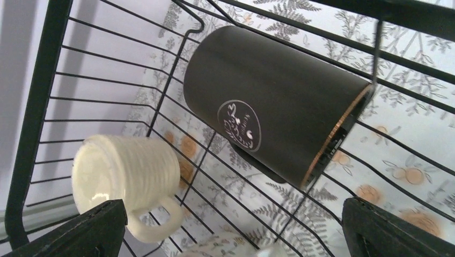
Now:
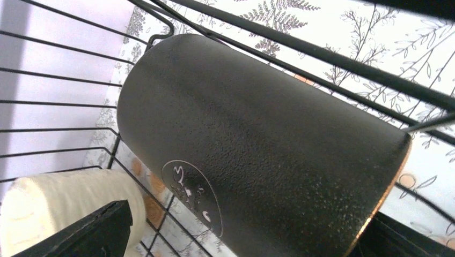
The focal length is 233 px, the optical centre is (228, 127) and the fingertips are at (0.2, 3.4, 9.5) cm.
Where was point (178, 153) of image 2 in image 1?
[233, 93]
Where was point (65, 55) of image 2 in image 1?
[118, 43]
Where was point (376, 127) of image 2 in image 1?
[351, 79]
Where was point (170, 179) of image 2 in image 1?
[224, 115]
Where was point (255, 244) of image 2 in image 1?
[281, 143]
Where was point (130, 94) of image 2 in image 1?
[194, 67]
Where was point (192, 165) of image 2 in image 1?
[242, 101]
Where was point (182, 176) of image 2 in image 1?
[234, 110]
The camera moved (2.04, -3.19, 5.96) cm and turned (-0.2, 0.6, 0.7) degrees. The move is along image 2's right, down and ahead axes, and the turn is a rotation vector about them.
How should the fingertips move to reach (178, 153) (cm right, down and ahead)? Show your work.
Match in image 1: (233, 93)
Lens distortion: small
Corrected for the turn = (233, 93) rotated by (0.2, -0.6, -0.7) degrees = (230, 92)
Disparity in y = 92 - 153 = -61 px
Pixels from centre = 92 - 127 = -35 px
Depth = (focal length · move down - pixels from centre · move ahead) / disparity = (233 · (-3.19) - (-35) · 5.96) / (-61) = (-743.27 - (-208.6)) / (-61) = -534.67 / (-61) = 8.8 cm
Right of the camera = (x - centre x) · depth / focal length = (178 - 228) · 8.8 / 233 = -1.9 cm
Down from the camera = (y - centre y) · depth / focal length = (153 - 127) · 8.8 / 233 = 1.0 cm
Offset = (right, down, depth) - fingertips = (-1.9, 1.0, 8.8) - (0.2, 3.4, 9.5) = (-2.1, -2.4, -0.7) cm
Would closing now pinch that exact spot? no
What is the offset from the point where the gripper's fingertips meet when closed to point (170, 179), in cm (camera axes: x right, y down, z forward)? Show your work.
Match in image 1: (224, 115)
Lens distortion: small
Corrected for the turn = (224, 115) rotated by (0.2, -0.6, -0.7) degrees = (221, 114)
Disparity in y = 114 - 179 = -65 px
Pixels from centre = 114 - 127 = -13 px
Depth = (focal length · move down - pixels from centre · move ahead) / disparity = (233 · (-3.19) - (-13) · 5.96) / (-65) = (-743.27 - (-77.48)) / (-65) = -665.79 / (-65) = 10.2 cm
Right of the camera = (x - centre x) · depth / focal length = (170 - 228) · 10.2 / 233 = -2.5 cm
Down from the camera = (y - centre y) · depth / focal length = (179 - 127) · 10.2 / 233 = 2.3 cm
Offset = (right, down, depth) - fingertips = (-2.5, 2.3, 10.2) - (0.2, 3.4, 9.5) = (-2.7, -1.1, 0.7) cm
Would closing now pinch that exact spot? maybe
